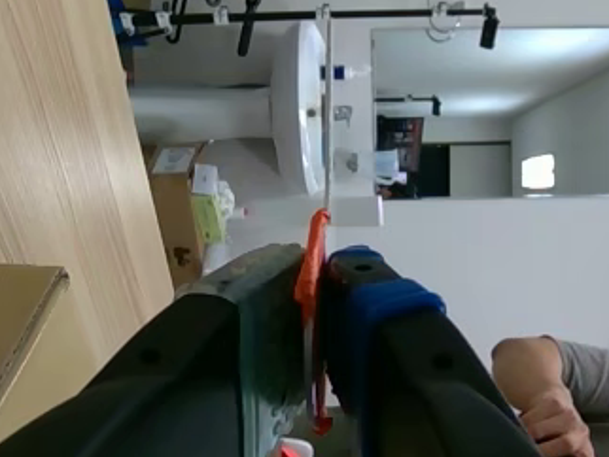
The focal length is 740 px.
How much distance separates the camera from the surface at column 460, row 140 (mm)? Estimated at 2705mm.
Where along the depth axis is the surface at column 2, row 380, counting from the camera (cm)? 16.3cm from the camera.
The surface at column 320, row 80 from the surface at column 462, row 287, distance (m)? Around 0.883m.
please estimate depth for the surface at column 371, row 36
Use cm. It's roughly 261.6cm from the lens.
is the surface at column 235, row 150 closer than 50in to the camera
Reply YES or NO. NO
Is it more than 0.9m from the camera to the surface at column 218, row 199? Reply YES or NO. YES
